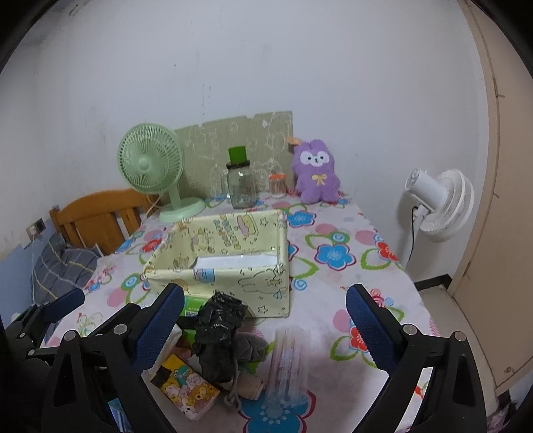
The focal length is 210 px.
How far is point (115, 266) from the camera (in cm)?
41.8
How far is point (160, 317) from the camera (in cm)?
8.0
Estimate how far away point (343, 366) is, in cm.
18.9
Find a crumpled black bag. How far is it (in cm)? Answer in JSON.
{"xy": [216, 330], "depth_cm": 18.7}
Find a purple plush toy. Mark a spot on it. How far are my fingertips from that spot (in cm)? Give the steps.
Where the fingertips would meet: at (266, 284), depth ≈ 12.9 cm
Purple plush toy: at (315, 173), depth ≈ 57.2 cm
Ahead = object depth - fingertip depth = 57.2 - 12.9 = 44.3 cm
Right of the fingertips ≈ 14.6 cm
Down from the fingertips ≈ -19.6 cm
Straight-line distance = sqrt(ahead^2 + right^2 + down^2) = sqrt(44.3^2 + 14.6^2 + (-19.6)^2) = 50.6 cm
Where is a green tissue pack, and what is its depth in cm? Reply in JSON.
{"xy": [194, 305], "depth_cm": 22.6}
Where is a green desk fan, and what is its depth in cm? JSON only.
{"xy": [153, 166], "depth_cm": 47.5}
